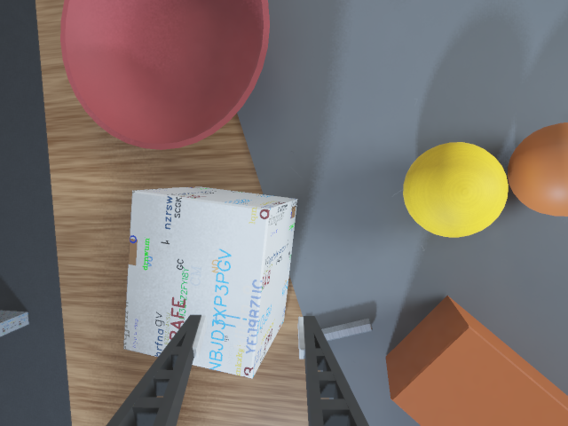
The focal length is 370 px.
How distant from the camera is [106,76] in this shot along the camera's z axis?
0.683 feet

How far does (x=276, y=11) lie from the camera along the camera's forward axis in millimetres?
195

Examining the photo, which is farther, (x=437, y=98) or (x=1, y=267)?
(x=1, y=267)

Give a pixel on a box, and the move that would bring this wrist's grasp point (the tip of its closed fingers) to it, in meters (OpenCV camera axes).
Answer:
[209, 272], offset (-0.020, -0.013, 0.023)

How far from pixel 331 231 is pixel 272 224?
6.0cm

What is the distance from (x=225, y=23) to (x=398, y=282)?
0.168 m

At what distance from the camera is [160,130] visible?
0.201 meters

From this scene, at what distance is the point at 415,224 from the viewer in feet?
0.627

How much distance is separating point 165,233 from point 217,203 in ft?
0.088

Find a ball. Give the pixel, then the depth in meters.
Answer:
[455,189], 0.146 meters

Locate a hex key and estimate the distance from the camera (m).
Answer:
[347, 329], 0.198 m

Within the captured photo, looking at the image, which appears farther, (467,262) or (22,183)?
(22,183)

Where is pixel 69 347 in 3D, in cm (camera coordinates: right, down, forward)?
(-14.5, 9.1, 24.7)

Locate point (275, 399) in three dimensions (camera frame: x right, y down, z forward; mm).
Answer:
(-5, 112, 219)

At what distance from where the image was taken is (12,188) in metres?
1.381

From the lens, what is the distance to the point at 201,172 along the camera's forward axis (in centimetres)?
21.4

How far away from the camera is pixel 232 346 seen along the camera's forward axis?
15.1cm

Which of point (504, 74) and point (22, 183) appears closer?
point (504, 74)

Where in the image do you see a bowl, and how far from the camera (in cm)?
[163, 65], 20.8 cm

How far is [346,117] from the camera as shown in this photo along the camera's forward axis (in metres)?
0.193

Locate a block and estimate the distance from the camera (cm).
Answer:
[469,376], 15.4 cm

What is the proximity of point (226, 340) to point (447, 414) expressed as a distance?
0.329 feet
